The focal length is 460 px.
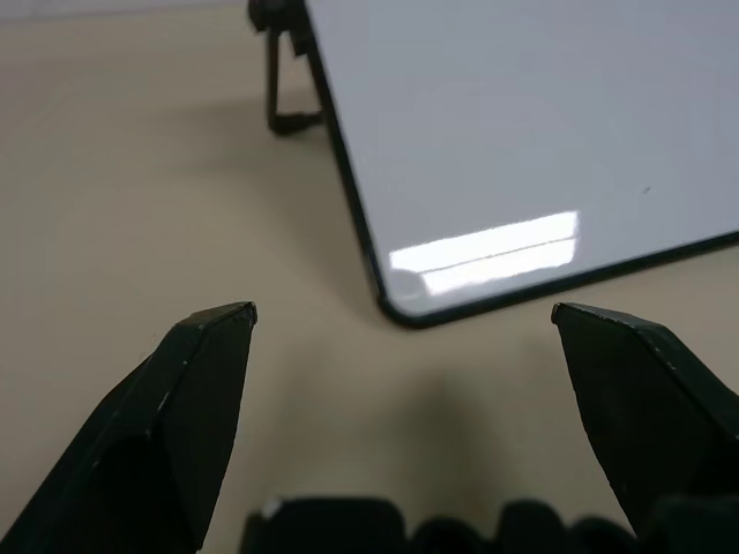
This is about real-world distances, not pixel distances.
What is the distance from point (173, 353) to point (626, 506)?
7.7cm

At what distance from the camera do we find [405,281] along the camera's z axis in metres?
0.14

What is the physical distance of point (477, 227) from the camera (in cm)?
14.5

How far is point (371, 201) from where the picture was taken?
144 mm

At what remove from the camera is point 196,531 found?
0.220 feet

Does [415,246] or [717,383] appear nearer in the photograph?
[717,383]

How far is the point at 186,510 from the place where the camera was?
0.06 meters

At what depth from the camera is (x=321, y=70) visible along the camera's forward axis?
0.16 m

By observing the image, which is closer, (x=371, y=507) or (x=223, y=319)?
(x=371, y=507)

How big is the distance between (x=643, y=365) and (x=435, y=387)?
5.8 cm

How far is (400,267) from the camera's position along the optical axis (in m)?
0.14

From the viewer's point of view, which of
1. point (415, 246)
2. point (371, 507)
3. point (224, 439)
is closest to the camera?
point (371, 507)

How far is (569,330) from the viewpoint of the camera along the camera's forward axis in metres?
0.10

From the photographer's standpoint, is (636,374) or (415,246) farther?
(415,246)

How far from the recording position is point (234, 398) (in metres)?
0.09

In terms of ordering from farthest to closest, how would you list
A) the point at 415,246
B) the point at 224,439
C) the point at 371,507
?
1. the point at 415,246
2. the point at 224,439
3. the point at 371,507

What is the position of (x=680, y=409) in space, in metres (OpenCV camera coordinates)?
(0.044, 0.019, 0.064)

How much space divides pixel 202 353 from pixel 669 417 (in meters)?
0.07

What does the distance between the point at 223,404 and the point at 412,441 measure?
0.05 metres

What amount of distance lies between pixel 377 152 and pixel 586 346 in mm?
91

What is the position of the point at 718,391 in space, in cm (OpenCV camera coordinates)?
(4.9, 1.6, 6.3)

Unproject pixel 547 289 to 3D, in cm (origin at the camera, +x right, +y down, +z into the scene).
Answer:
(5.5, 0.3, 14.2)
